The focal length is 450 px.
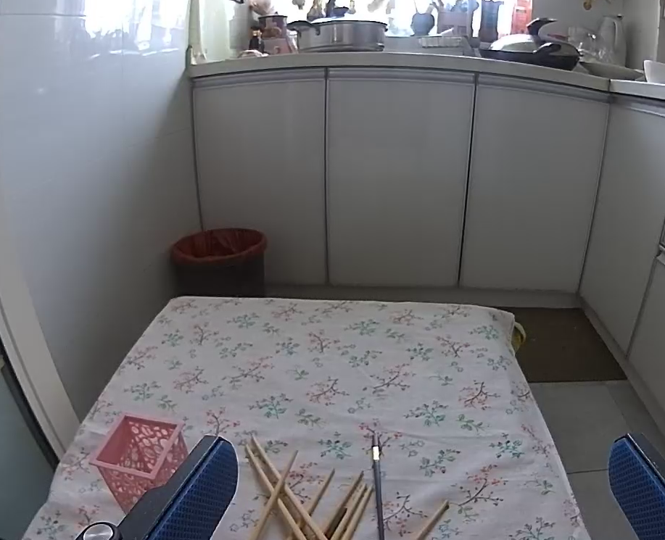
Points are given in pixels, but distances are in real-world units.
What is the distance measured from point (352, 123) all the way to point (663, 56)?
3.689 feet

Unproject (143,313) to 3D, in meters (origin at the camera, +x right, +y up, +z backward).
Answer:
(-0.469, -0.096, -1.032)

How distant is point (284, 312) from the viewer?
2.511ft

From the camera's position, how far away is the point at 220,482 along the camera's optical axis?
10.2 centimetres

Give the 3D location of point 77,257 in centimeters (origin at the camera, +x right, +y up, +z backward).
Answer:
(-50.5, 3.5, -77.6)

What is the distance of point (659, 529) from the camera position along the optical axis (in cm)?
6.3

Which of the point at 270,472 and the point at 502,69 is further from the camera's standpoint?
the point at 502,69

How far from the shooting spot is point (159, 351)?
0.679 metres

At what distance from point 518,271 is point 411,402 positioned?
0.895 meters

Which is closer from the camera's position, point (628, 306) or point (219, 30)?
point (628, 306)

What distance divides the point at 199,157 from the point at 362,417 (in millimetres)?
1012

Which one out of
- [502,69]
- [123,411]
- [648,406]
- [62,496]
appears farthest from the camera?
[502,69]

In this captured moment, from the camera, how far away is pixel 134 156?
95.9 centimetres

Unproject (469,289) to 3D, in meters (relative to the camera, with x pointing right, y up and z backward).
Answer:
(0.424, -0.059, -1.342)

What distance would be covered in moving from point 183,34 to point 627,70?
1271 mm

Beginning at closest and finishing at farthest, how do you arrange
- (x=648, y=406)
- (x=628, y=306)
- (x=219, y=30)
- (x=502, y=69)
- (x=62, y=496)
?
(x=62, y=496) → (x=648, y=406) → (x=628, y=306) → (x=502, y=69) → (x=219, y=30)

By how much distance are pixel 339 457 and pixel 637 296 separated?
2.859 ft

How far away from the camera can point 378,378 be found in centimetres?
60.6

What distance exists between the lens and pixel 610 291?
1068 millimetres

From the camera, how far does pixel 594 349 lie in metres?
1.139

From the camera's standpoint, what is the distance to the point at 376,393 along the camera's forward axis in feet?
1.886

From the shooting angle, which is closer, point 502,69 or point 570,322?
point 502,69

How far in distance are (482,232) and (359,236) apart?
36.3 cm
